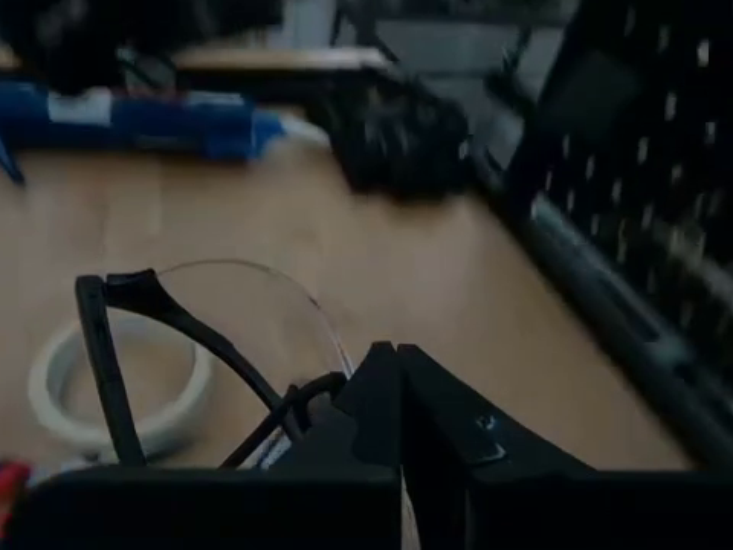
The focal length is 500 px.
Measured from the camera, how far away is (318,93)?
545mm

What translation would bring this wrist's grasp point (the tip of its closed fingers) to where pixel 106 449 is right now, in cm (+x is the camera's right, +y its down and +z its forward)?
(-13.8, 7.0, 13.3)

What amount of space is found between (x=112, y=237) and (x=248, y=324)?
0.143 m

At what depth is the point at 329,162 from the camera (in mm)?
510

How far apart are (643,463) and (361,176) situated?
1.031 feet

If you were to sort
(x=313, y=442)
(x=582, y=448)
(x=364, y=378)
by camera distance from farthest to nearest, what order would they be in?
(x=582, y=448), (x=364, y=378), (x=313, y=442)

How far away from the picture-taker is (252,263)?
380 mm

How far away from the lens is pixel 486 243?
0.445m

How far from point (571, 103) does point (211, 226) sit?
0.981 ft

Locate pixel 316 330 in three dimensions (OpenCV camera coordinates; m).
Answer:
(-0.035, 0.039, 0.340)

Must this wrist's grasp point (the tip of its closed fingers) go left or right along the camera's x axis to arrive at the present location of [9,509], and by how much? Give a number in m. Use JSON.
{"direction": "left", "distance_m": 0.032}

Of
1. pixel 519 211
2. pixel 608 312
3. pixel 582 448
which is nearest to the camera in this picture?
pixel 582 448

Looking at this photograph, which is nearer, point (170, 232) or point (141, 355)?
point (141, 355)

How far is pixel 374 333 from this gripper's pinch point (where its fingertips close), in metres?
0.237

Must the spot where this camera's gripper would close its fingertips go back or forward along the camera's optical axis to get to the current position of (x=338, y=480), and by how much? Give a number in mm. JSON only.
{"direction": "back", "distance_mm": 75}

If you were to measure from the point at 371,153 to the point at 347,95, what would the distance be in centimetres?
10.6

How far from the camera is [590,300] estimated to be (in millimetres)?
381

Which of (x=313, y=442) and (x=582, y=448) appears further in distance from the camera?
(x=582, y=448)

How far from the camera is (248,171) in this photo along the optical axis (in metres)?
0.478

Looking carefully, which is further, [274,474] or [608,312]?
[608,312]

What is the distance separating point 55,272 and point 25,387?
3.94 inches

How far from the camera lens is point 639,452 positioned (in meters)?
0.307

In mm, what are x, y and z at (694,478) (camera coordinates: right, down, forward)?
(23, 14, 35)

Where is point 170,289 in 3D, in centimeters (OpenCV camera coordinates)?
(-14.2, 1.0, 34.9)

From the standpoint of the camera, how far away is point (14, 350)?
11.52 inches

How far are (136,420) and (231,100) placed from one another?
1.040 feet

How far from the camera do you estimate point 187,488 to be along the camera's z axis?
3.4 centimetres
